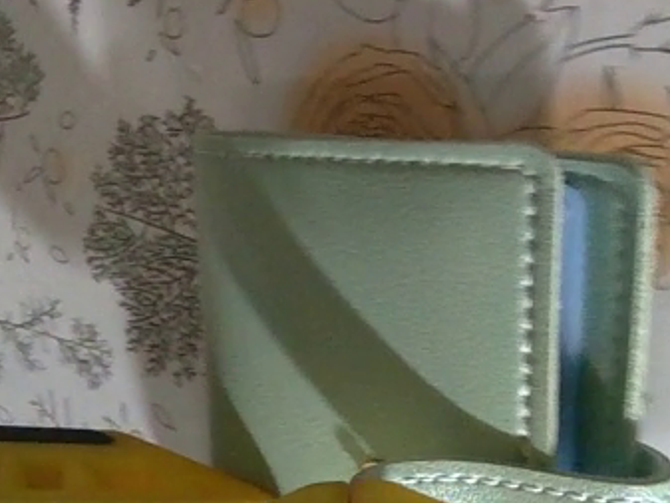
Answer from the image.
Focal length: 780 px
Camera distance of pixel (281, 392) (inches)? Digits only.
5.1
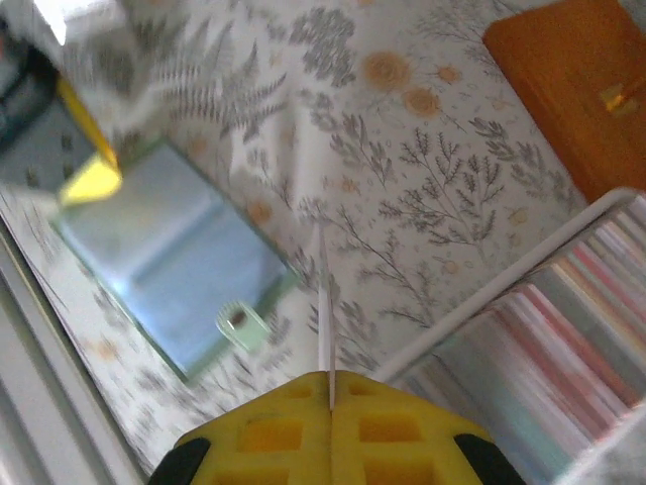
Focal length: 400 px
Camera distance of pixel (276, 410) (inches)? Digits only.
2.8
